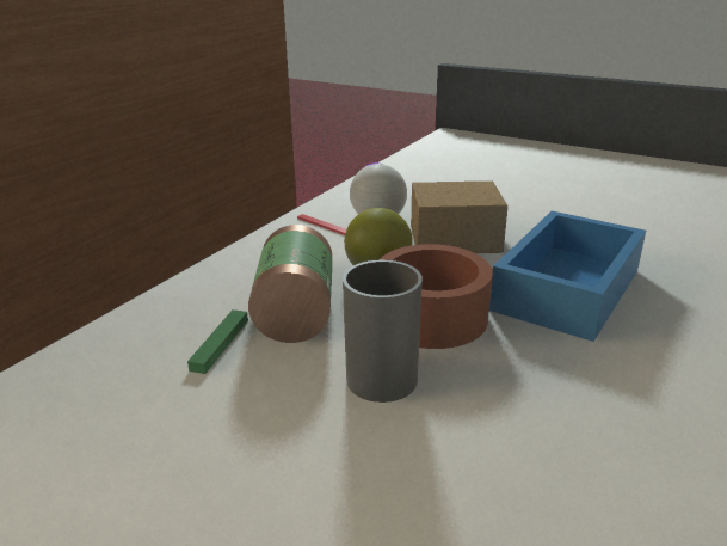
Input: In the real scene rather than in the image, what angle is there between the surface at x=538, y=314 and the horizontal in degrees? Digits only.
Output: 90
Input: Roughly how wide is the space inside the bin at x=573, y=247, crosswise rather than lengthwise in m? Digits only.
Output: 0.075
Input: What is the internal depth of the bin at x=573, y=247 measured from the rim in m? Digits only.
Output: 0.036
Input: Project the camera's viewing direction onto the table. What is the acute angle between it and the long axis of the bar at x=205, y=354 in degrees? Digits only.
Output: 16
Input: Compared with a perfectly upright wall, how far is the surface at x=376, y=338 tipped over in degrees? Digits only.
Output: 0
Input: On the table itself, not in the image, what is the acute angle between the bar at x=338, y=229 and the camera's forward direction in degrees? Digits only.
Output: 49
